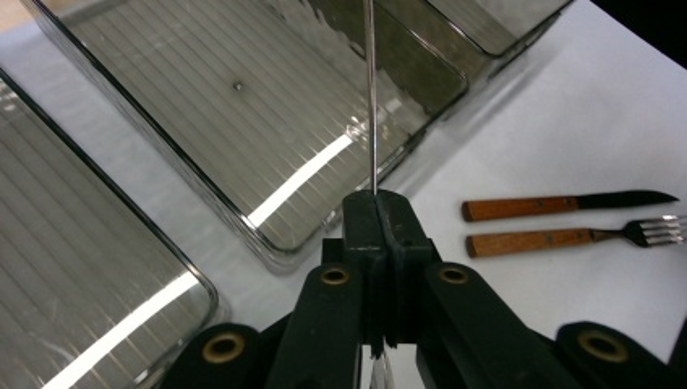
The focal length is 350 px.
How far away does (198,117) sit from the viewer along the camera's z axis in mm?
252

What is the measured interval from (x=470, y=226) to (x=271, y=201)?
0.483 feet

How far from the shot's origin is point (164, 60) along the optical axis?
264 millimetres

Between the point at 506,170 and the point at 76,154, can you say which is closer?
the point at 76,154

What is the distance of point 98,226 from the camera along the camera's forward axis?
0.212m

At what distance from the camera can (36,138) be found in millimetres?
225

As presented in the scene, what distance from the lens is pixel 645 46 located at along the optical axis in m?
0.381

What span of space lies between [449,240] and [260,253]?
134 millimetres

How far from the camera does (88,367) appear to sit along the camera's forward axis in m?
0.186

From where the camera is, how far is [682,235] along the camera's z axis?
295mm

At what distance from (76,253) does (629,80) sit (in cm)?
49.9

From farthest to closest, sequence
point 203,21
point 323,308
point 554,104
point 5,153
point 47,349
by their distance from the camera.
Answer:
point 554,104 > point 203,21 > point 5,153 > point 47,349 > point 323,308

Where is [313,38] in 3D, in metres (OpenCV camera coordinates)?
(-0.025, -0.132, 0.295)

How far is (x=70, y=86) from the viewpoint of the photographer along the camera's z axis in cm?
24.3

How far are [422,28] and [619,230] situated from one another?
0.225 meters

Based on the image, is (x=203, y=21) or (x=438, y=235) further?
(x=203, y=21)

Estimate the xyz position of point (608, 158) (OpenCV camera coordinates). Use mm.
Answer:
(238, -33, 314)
